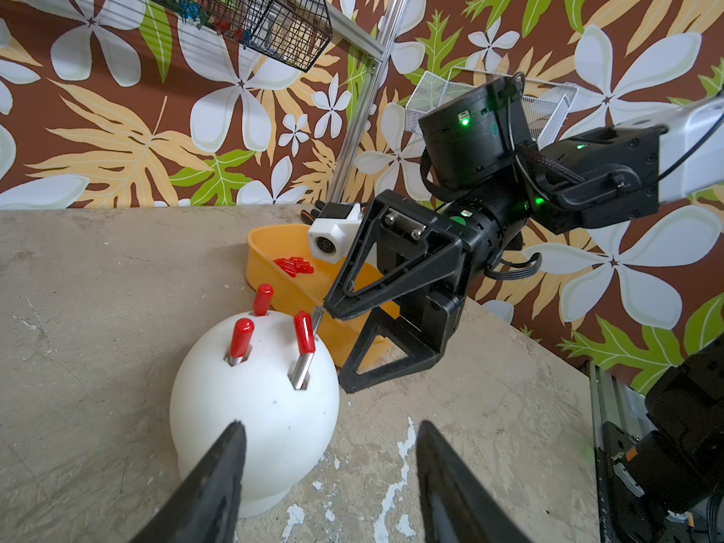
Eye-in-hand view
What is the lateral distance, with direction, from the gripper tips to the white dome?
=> Left 4.4 cm
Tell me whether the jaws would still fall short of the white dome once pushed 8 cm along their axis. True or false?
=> False
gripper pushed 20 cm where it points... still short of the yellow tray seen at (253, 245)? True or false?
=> True
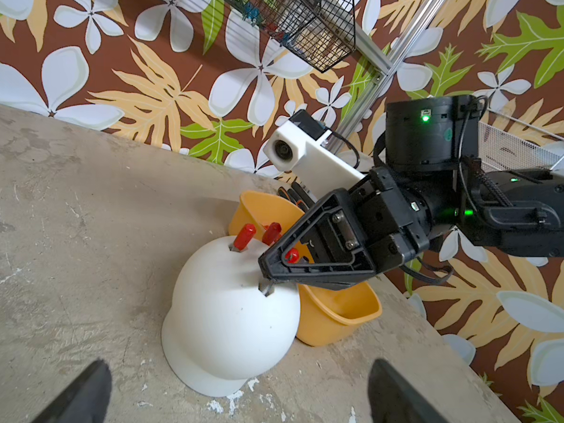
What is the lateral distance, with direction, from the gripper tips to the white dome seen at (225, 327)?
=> Left 1.4 cm
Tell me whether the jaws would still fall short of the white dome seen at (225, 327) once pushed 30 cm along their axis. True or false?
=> False
